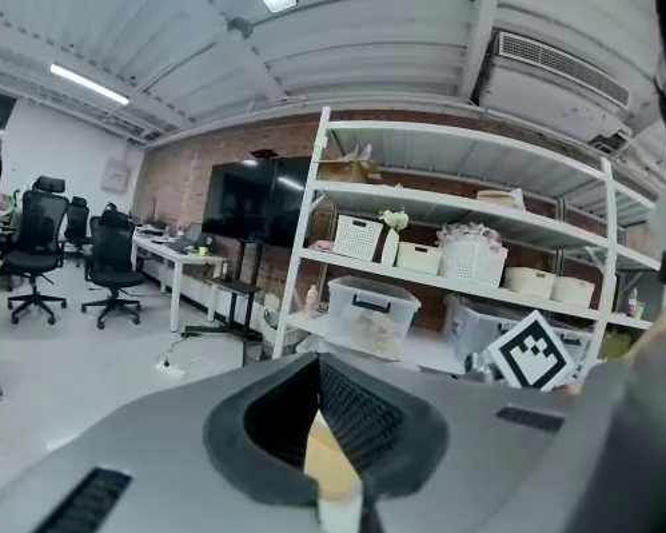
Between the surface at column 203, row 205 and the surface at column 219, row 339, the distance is 1.77 m.
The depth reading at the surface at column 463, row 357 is 0.94 m.
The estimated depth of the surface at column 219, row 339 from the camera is 1.70 m.
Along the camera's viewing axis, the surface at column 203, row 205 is 2.29 m out.
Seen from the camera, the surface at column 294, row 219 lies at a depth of 1.42 m.
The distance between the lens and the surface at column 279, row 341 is 1.21 m.
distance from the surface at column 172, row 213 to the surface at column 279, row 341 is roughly 2.81 m
